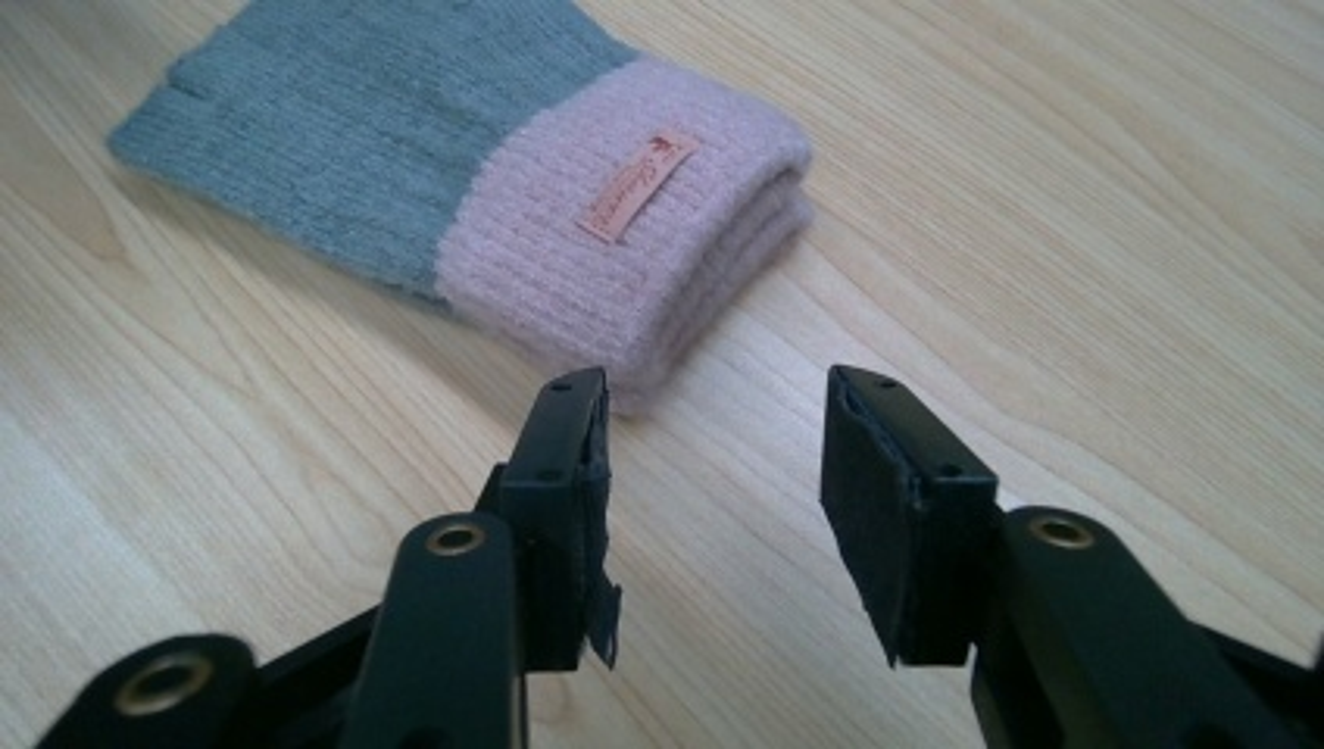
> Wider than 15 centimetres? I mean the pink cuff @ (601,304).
No
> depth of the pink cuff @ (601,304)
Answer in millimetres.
From the lens, the pink cuff @ (601,304) is about 135 millimetres away.
